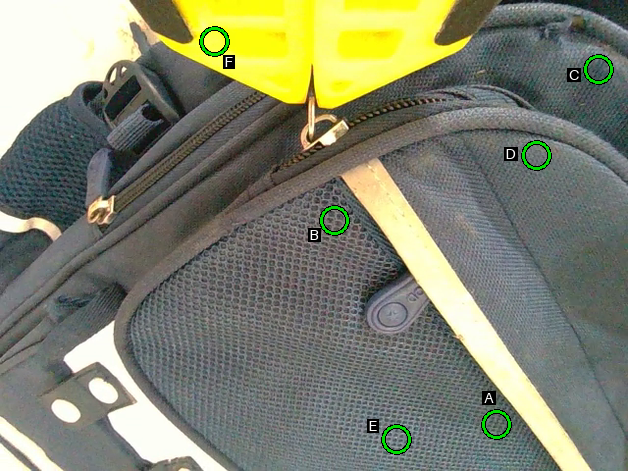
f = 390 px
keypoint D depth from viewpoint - 0.095m
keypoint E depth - 0.131m
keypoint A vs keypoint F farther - keypoint A
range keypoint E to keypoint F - 0.130m
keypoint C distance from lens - 0.104m
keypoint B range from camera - 0.100m
